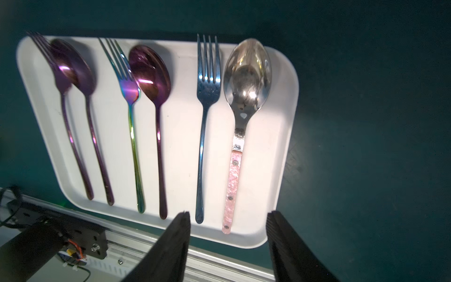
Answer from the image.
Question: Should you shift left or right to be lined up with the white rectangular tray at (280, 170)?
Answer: Right

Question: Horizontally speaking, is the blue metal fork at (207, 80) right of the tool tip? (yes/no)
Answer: No

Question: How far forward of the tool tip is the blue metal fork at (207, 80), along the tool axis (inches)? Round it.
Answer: 4 inches

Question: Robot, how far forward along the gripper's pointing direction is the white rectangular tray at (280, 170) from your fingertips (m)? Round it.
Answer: 0.07 meters

